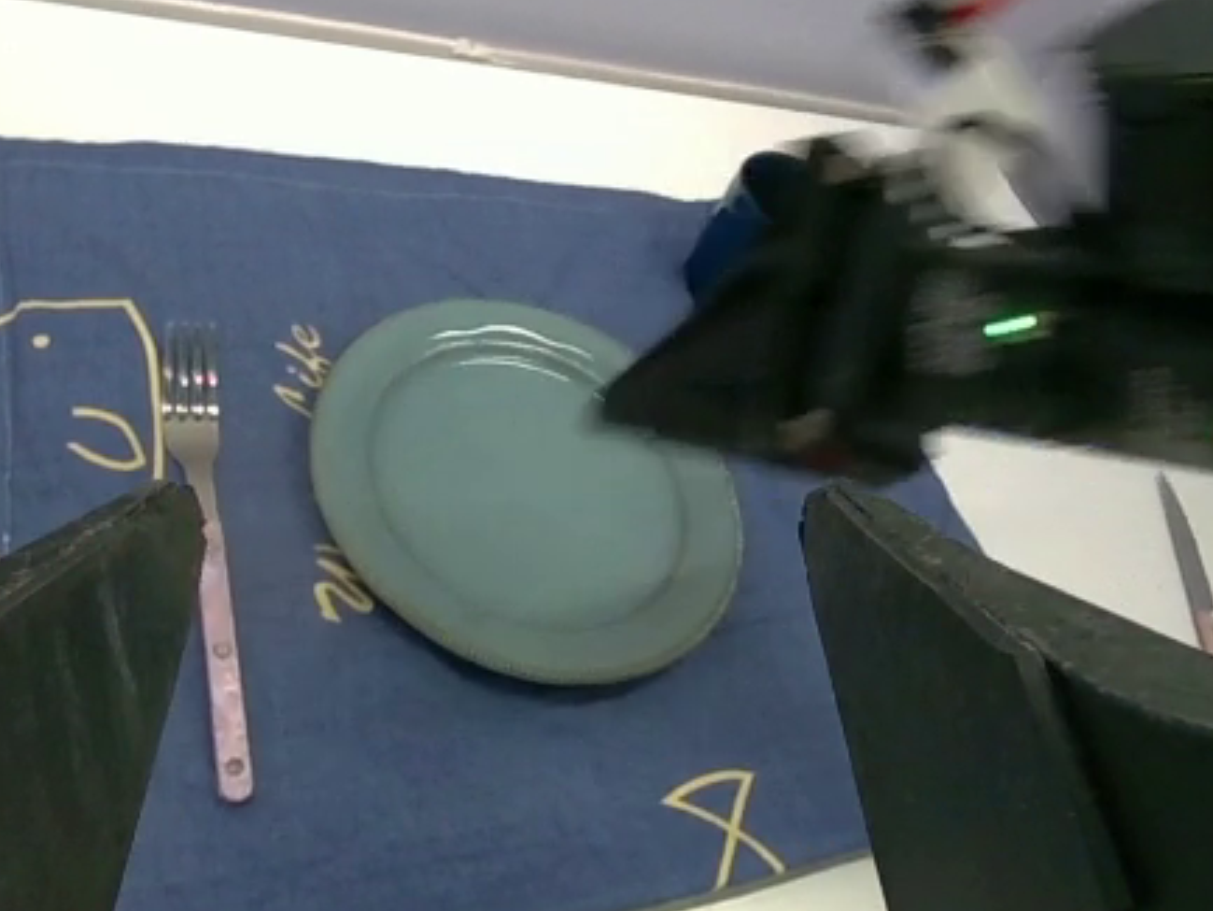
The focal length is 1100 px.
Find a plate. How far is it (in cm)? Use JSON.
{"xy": [558, 548], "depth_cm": 51.9}
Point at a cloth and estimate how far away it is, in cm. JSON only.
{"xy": [441, 808], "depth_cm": 42.2}
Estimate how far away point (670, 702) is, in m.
0.491
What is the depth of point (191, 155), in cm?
58.5
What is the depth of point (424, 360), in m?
0.556
